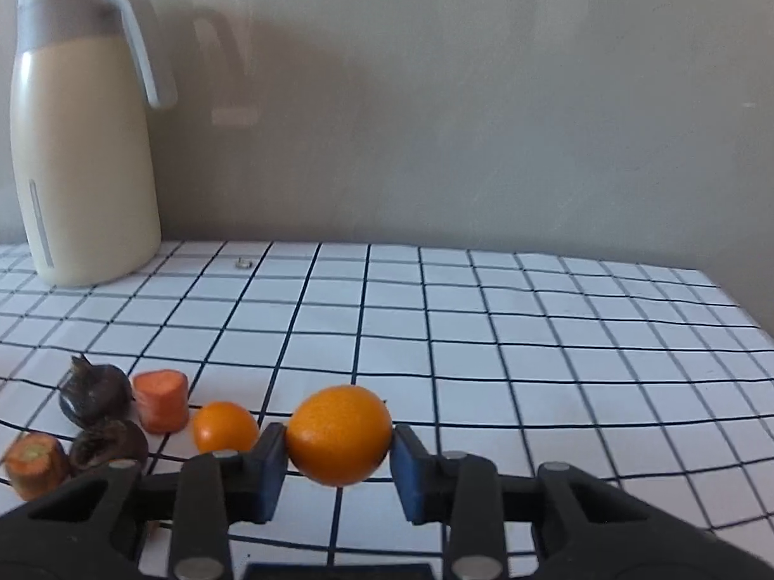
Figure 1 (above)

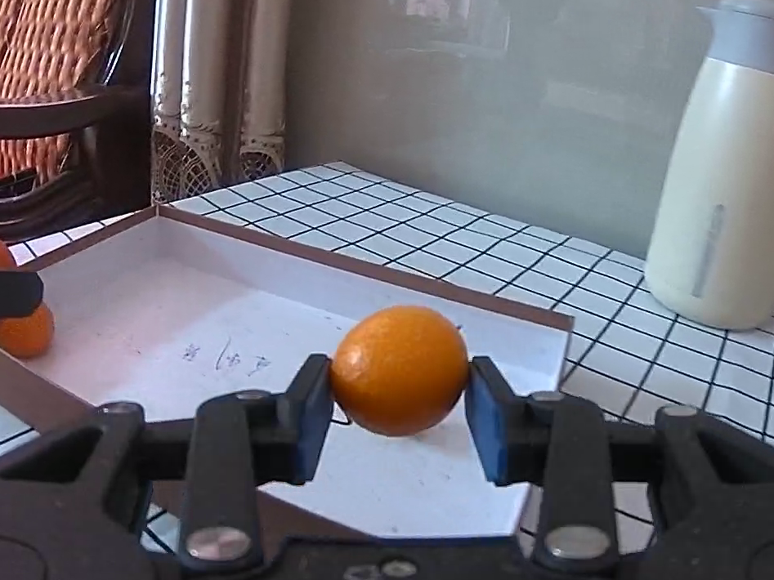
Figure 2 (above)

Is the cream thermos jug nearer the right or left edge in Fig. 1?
left

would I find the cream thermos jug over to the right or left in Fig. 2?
right

